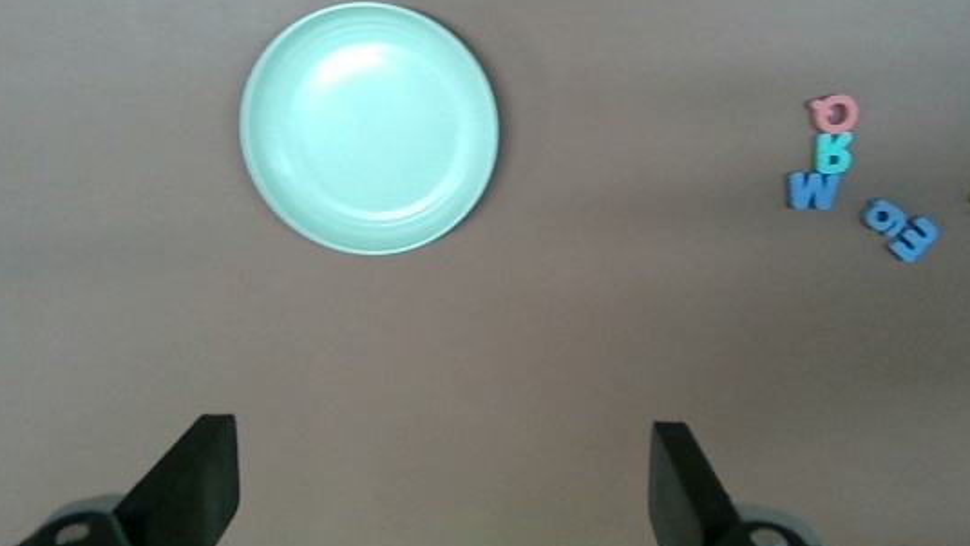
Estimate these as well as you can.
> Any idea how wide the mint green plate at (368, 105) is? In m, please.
approx. 0.200 metres
